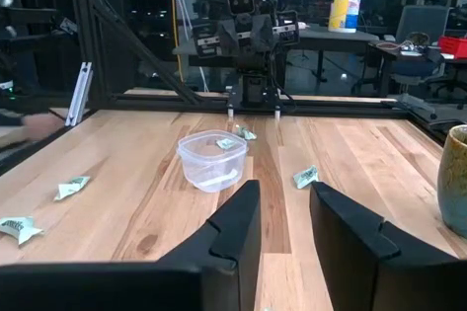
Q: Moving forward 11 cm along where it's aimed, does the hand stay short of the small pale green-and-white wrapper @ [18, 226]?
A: Yes.
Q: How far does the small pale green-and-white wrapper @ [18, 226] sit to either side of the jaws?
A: Left: 27.1 cm.
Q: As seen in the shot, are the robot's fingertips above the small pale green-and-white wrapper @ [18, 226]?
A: Yes.
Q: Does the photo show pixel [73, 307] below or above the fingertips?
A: Below.
